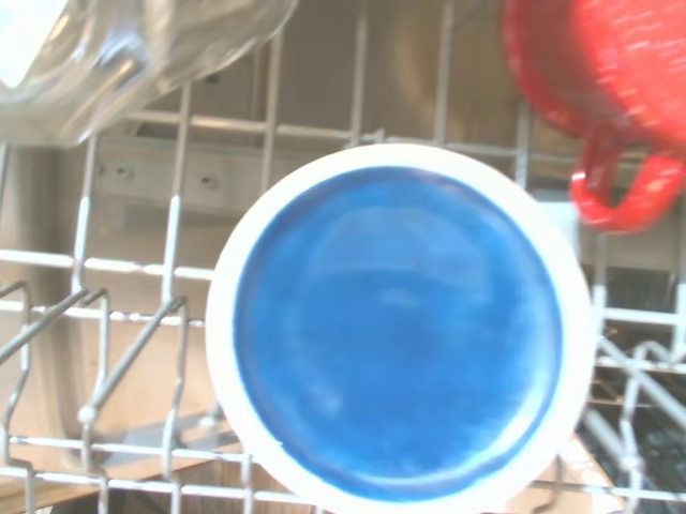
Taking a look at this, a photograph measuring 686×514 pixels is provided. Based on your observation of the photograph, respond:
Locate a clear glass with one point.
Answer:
(129, 48)

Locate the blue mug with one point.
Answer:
(399,328)

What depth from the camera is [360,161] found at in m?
0.152

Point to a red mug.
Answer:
[607, 92]

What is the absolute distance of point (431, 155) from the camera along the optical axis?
15.2 cm
